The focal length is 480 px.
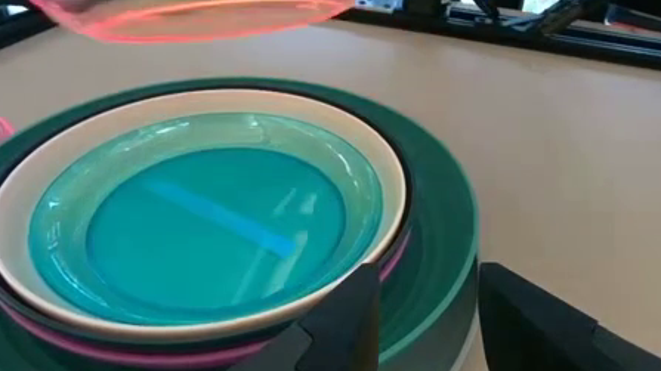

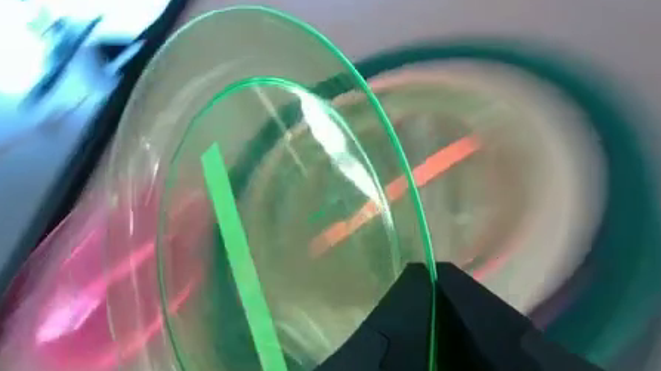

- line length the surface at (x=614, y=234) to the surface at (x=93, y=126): 45 centimeters
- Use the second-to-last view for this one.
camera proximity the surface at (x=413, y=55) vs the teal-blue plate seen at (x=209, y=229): The teal-blue plate seen at (x=209, y=229)
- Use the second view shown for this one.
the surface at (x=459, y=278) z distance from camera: 9 centimeters
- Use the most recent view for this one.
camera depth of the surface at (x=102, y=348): 32 centimeters
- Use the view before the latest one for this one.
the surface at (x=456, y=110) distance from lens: 42 centimeters
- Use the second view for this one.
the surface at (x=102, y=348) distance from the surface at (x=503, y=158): 28 centimeters
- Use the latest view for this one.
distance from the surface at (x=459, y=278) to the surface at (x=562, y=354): 3 centimeters
